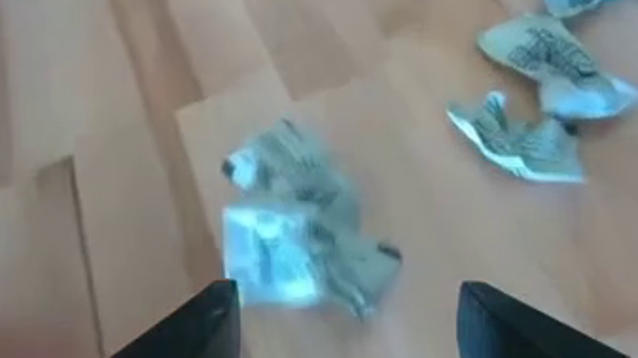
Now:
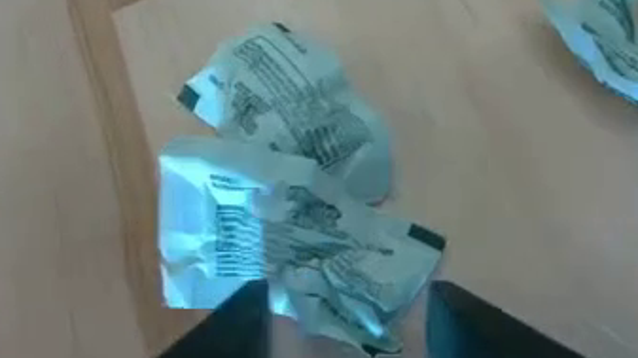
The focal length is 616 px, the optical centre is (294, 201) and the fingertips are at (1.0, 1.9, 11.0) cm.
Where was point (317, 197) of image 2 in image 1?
[321, 227]
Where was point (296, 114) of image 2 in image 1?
[295, 177]
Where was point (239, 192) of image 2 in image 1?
[274, 227]
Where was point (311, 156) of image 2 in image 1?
[312, 203]
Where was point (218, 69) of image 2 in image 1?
[248, 150]
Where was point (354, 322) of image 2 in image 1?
[349, 296]
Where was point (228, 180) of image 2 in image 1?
[266, 221]
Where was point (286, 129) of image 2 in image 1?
[290, 187]
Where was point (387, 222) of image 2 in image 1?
[362, 241]
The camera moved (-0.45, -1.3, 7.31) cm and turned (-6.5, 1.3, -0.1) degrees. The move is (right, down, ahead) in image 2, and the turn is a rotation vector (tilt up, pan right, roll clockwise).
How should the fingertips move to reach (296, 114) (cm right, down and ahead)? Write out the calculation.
Match in image 1: (295, 177)
Lens distortion: small
Without the rotation = (295, 177) rotated by (6.5, -1.3, 0.1) degrees = (281, 106)
Parallax in x = 281 − 296 = -15 px
Pixels from centre = 281 − 294 = -13 px
Depth = (focal length × move right − pixels from centre × move ahead) / parallax = (616 × (-0.45) − (-13) × 7.31) / (-15) = (-277.2 − (-95.03)) / (-15) = -182.17 / (-15) = 12.1 cm
Right of the camera = (x − centre x) × depth / focal length = (296 − 294) × 12.1 / 616 = 0.0 cm
Down from the camera = (y − centre y) × depth / focal length = (114 − 201) × 12.1 / 616 = -1.7 cm
Offset = (right, down, depth) − fingertips = (0.0, -1.7, 12.1) − (1.0, 1.9, 11.0) = (-1.0, -3.6, 1.1) cm
Would the fingertips close on that exact spot? no
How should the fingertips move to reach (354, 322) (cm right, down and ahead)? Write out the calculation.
Match in image 1: (349, 296)
Lens distortion: small
Without the rotation = (349, 296) rotated by (6.5, -1.3, 0.1) degrees = (334, 225)
Parallax in y = 225 − 322 = -97 px
Pixels from centre = 225 − 201 = 24 px
Depth = (focal length × move down − pixels from centre × move ahead) / parallax = (616 × (-1.3) − 24 × 7.31) / (-97) = (-800.8 − 175.44) / (-97) = -976.24 / (-97) = 10.1 cm
Right of the camera = (x − centre x) × depth / focal length = (354 − 294) × 10.1 / 616 = 1.0 cm
Down from the camera = (y − centre y) × depth / focal length = (322 − 201) × 10.1 / 616 = 2.0 cm
Offset = (right, down, depth) − fingertips = (1.0, 2.0, 10.1) − (1.0, 1.9, 11.0) = (0.0, 0.1, -0.9) cm
Would the fingertips close on that exact spot? yes
